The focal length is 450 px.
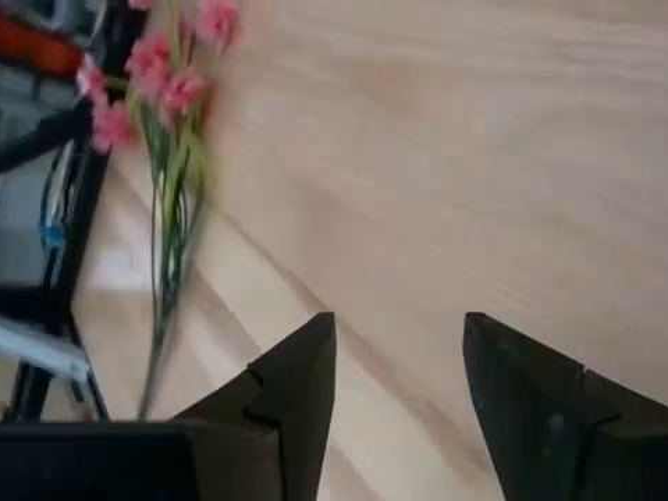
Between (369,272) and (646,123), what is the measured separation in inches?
4.41

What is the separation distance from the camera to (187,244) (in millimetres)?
319

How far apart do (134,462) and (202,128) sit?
31.6 centimetres

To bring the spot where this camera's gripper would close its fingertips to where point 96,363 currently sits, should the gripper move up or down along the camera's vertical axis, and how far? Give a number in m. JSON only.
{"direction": "down", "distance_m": 0.089}

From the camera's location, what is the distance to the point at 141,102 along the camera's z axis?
374 mm

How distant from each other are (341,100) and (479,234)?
4.05 inches

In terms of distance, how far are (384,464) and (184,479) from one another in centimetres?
16.1

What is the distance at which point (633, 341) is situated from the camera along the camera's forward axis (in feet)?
0.39

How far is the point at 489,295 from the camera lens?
153 millimetres

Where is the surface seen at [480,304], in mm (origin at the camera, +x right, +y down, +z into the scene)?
(52, 19, 155)

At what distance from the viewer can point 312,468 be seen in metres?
0.08

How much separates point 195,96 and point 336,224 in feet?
0.54

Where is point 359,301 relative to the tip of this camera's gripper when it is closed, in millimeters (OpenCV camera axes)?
(-4, 3, 88)

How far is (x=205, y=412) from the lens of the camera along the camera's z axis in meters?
0.06

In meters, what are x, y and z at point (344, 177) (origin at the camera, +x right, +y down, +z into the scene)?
(0.005, -0.034, 0.211)

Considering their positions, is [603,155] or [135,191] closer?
[603,155]

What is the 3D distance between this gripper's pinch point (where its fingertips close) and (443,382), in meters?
0.07

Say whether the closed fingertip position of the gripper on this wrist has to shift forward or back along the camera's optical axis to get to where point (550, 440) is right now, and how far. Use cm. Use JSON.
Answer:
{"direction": "back", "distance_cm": 4.4}

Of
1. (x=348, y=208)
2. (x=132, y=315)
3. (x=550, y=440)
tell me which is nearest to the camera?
(x=550, y=440)

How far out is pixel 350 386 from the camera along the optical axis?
0.20m

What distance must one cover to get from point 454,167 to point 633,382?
0.300 ft

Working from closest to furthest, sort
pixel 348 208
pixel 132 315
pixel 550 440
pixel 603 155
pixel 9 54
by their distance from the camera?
pixel 550 440
pixel 603 155
pixel 348 208
pixel 132 315
pixel 9 54

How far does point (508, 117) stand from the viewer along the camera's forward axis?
0.505 feet

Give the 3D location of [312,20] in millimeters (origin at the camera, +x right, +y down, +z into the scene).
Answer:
(-11, -125, 242)

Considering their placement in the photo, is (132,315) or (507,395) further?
(132,315)

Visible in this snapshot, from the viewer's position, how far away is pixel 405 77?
0.19m

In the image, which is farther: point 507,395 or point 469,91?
point 469,91
